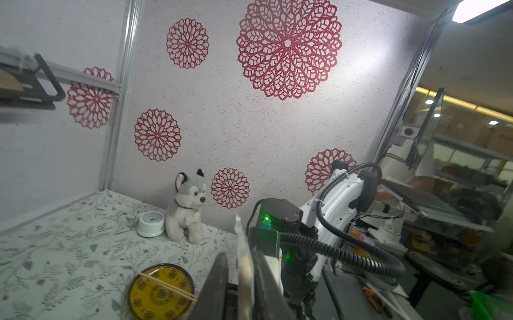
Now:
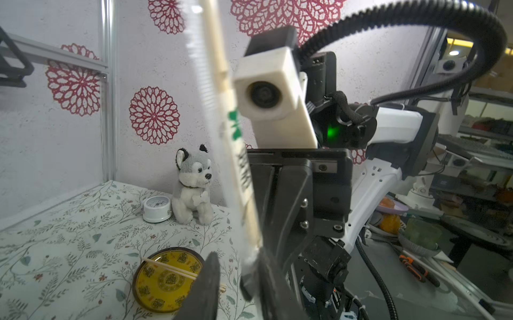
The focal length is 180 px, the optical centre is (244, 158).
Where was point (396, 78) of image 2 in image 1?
[369, 133]
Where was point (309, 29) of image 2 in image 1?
[302, 84]
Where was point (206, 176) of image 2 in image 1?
[200, 199]
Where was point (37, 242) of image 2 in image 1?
[38, 248]
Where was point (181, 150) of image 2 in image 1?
[181, 174]
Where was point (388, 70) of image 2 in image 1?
[363, 126]
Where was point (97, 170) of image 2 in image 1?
[94, 179]
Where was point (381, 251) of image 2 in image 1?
[347, 282]
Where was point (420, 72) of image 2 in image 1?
[387, 132]
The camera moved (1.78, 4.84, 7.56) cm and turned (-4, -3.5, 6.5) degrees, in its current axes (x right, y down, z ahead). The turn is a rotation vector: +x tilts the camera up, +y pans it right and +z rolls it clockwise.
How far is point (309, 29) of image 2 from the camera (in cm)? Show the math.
Match in image 1: (302, 84)
Lens distortion: small, but non-square pixels can throw off triangulation
Estimated depth ≈ 56.8 cm
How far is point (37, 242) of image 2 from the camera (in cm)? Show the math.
Match in image 1: (38, 248)
Lens distortion: small
Corrected for the turn = (38, 248) rotated by (4, 3.5, -6.5) degrees = (77, 248)
Parallax in x = 77 − 37 = 40 px
Pixels from centre = 77 − 244 = -167 px
Depth = (focal length × move right − pixels from centre × move ahead) / parallax = (180 × 1.78 − (-167) × 7.56) / 40 = (320.4 − (-1262.52)) / 40 = 1582.92 / 40 = 39.6 cm
